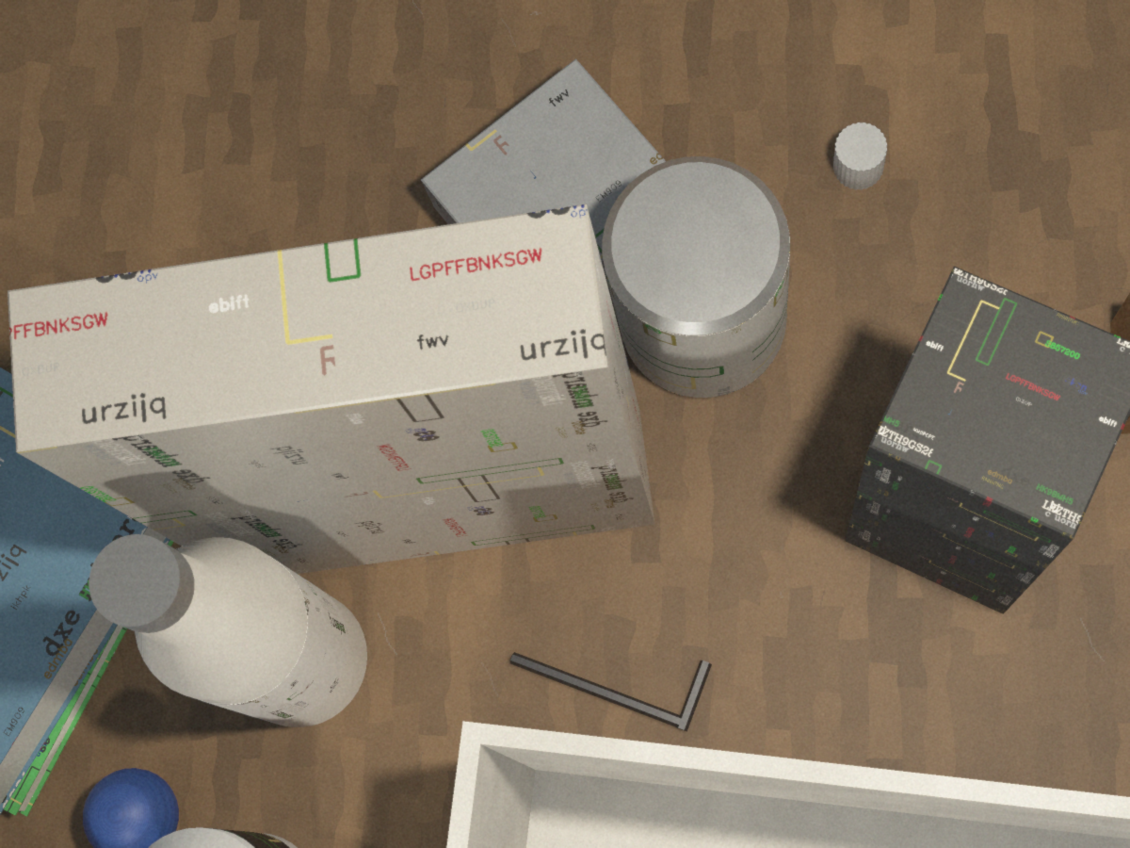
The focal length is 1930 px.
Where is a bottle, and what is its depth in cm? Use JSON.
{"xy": [233, 627], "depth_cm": 67.7}
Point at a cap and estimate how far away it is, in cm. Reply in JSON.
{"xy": [860, 155], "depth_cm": 84.7}
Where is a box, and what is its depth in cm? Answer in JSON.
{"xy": [992, 442], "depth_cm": 64.4}
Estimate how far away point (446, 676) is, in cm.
83.7
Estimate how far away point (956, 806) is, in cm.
69.0
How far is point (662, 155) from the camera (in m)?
0.882
